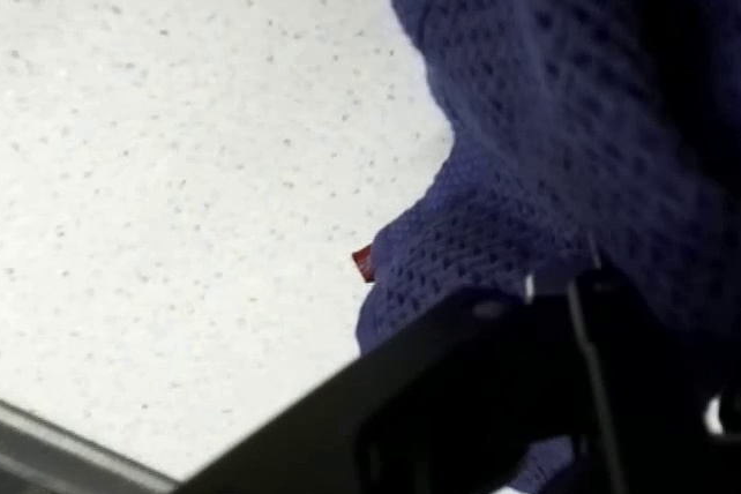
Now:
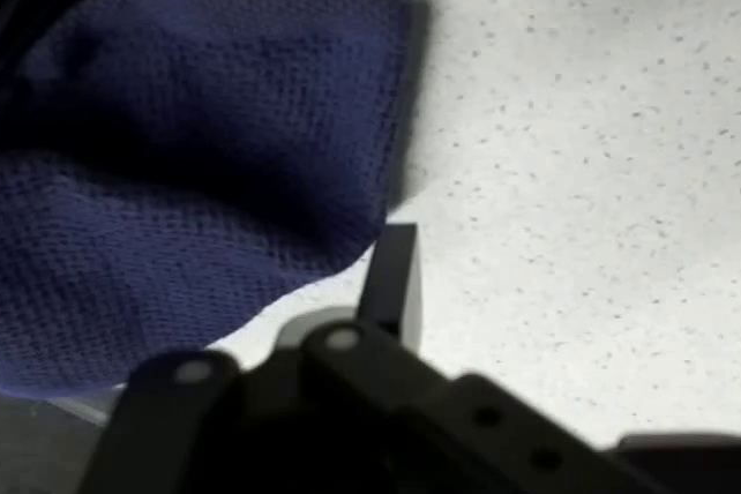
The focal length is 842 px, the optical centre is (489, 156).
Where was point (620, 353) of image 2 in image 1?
hidden
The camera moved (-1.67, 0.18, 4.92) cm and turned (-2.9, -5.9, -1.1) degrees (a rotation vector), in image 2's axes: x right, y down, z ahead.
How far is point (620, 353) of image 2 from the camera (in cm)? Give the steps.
In image 1: hidden, so can't triangulate
Depth ≈ 36.9 cm
